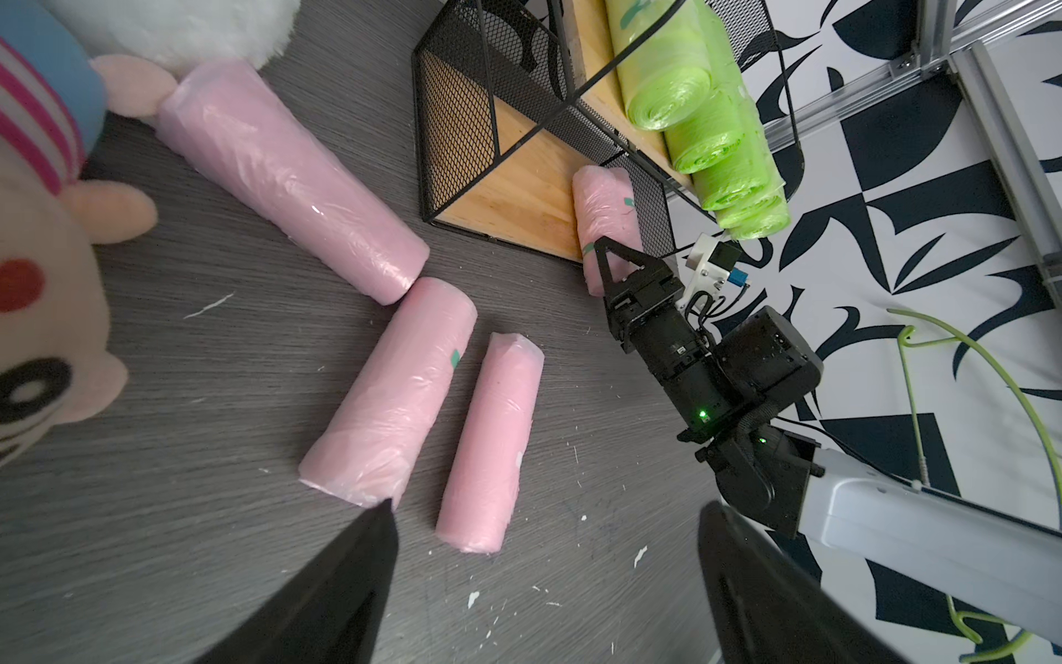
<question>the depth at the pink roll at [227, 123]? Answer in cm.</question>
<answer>17.6 cm</answer>
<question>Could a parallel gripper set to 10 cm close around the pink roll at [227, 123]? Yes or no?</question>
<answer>Yes</answer>
